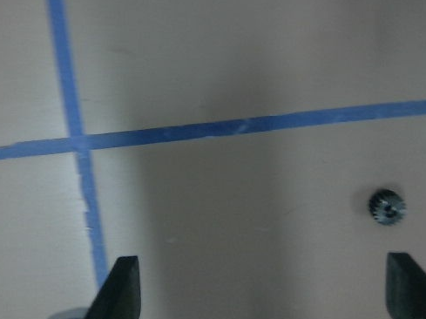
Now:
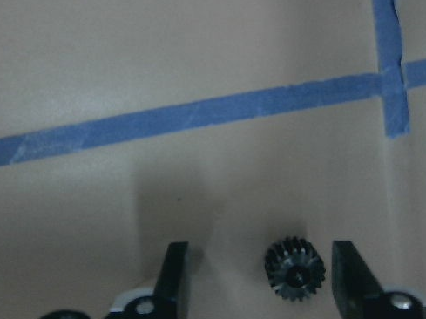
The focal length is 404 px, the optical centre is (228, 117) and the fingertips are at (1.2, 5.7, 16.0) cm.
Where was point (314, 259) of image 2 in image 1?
[400, 202]
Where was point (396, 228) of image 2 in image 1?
out of view
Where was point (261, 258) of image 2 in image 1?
[368, 199]
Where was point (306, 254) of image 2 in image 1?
[396, 199]
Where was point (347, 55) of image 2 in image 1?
out of view
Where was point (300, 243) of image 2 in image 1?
[392, 193]
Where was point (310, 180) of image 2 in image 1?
[402, 158]
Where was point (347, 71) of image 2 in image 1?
out of view
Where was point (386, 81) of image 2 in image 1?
out of view
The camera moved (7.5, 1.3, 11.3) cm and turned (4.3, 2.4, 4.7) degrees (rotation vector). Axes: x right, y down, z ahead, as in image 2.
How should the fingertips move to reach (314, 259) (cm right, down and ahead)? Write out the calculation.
Same point in image 1: (400, 202)
Lens distortion: small
Without the rotation = (400, 202) rotated by (-4.3, -2.4, -4.7) degrees = (391, 219)
Disparity in x = 391 − 314 = 77 px
Pixels from centre = 391 − 228 = 163 px
Depth = (focal length × move right − pixels from centre × move ahead) / disparity = (404 × 7.5 − 163 × 11.3) / 77 = (3030 − 1841.9) / 77 = 1188.1 / 77 = 15.4 cm
Right of the camera = (x − centre x) × depth / focal length = (314 − 228) × 15.4 / 404 = 3.3 cm
Down from the camera = (y − centre y) × depth / focal length = (259 − 117) × 15.4 / 404 = 5.4 cm
From the fingertips = (right, down, depth) − fingertips = (3.3, 5.4, 15.4) − (1.2, 5.7, 16.0) = (2.1, -0.3, -0.6) cm
Between the fingers? maybe
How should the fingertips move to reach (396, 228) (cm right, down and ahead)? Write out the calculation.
Same point in image 1: out of view, so can't triangulate
Depth ≈ 16.4 cm
Right of the camera = (x − centre x) × depth / focal length = (396 − 228) × 16.4 / 404 = 6.8 cm
Down from the camera = (y − centre y) × depth / focal length = (228 − 117) × 16.4 / 404 = 4.5 cm
From the fingertips = (right, down, depth) − fingertips = (6.8, 4.5, 16.4) − (1.2, 5.7, 16.0) = (5.6, -1.2, 0.4) cm
Between the fingers? no
